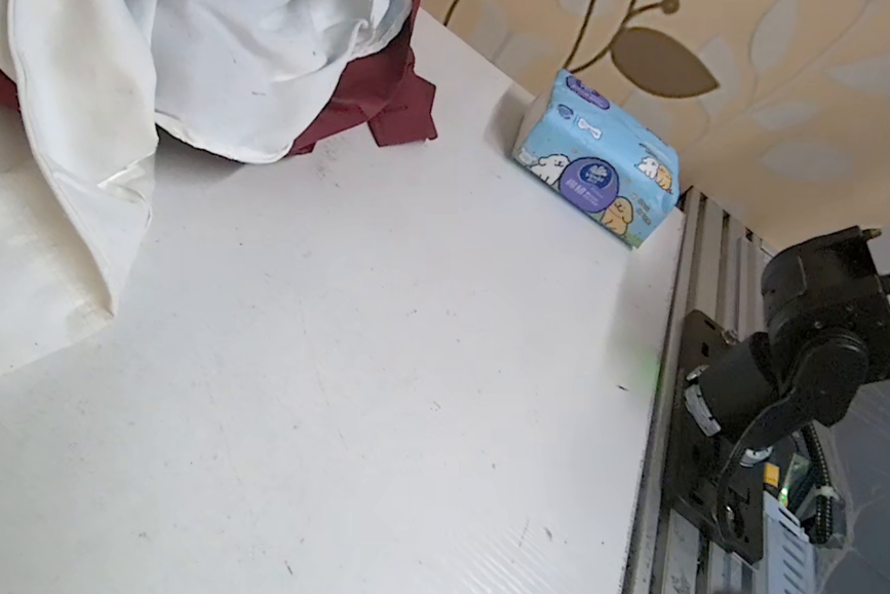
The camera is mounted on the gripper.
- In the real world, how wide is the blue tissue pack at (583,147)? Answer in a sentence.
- The real-world width of the blue tissue pack at (583,147) is close to 9.3 centimeters.
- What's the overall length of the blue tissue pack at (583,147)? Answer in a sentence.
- The span of the blue tissue pack at (583,147) along its longest direction is 13.9 centimeters.
